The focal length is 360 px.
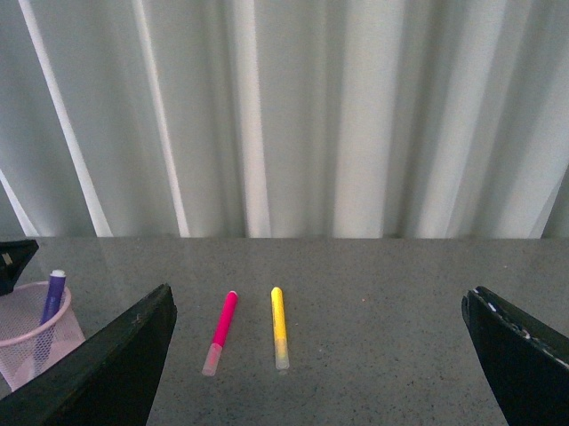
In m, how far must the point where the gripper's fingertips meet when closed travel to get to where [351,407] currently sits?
0.328

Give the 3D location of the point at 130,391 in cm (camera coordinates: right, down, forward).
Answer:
(-3.4, 3.9, 7.7)

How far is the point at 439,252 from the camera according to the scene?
24.19 inches

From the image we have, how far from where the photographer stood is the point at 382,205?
0.628 meters

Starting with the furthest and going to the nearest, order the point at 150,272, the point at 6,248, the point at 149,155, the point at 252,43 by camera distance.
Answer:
the point at 149,155 > the point at 150,272 > the point at 252,43 > the point at 6,248

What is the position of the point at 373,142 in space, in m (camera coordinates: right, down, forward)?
(0.141, -0.119, 0.562)

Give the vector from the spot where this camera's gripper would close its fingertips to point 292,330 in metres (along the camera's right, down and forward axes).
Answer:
(0.003, 0.126, 0.364)

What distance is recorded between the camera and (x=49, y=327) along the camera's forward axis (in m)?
0.341

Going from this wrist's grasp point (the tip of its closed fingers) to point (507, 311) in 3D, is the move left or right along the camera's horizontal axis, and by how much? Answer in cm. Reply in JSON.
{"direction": "right", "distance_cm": 4.5}

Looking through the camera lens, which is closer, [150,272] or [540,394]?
[540,394]

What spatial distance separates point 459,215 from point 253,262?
1.247ft

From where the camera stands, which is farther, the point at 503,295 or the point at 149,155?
the point at 149,155

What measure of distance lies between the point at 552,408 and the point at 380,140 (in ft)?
1.722

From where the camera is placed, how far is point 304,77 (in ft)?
1.783

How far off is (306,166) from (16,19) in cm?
48.2

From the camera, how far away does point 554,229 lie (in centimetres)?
64.9

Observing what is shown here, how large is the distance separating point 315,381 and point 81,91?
53.6 centimetres

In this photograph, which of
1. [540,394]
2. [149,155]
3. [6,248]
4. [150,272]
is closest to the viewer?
[540,394]

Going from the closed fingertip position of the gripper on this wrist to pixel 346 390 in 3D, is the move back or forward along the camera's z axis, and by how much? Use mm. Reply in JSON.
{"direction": "forward", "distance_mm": 286}

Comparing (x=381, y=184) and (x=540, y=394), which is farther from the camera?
(x=381, y=184)

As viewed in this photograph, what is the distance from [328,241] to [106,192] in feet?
1.359

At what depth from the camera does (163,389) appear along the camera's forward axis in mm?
392

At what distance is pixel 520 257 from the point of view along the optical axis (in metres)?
0.597

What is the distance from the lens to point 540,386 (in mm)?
73

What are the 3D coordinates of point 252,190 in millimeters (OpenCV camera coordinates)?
(-58, -48, 625)

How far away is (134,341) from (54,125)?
674 millimetres

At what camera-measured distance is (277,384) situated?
0.395 m
